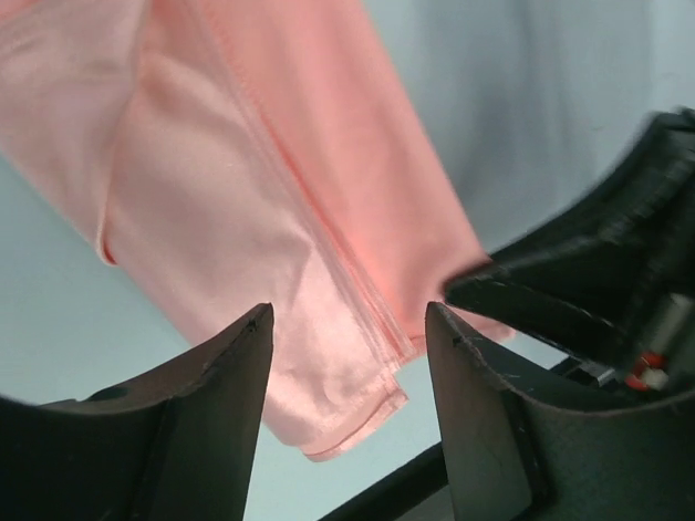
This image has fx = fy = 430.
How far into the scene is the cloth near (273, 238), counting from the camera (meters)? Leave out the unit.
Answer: 0.208
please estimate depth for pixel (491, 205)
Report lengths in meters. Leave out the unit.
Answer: 0.254
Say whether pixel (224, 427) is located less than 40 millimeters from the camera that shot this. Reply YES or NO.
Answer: NO.
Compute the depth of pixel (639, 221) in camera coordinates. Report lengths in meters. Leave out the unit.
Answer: 0.167
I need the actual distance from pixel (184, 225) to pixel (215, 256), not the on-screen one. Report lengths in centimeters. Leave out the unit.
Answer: 2.0
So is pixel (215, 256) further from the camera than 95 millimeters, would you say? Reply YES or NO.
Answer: YES.
